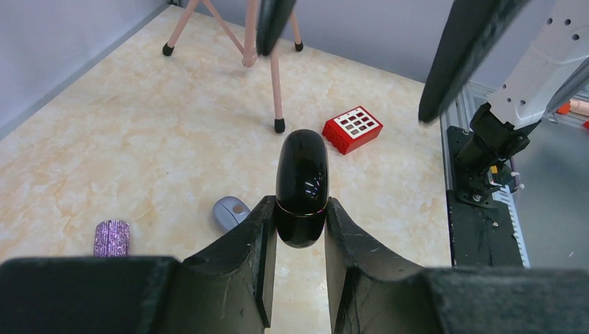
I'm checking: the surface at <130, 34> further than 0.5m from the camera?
Yes
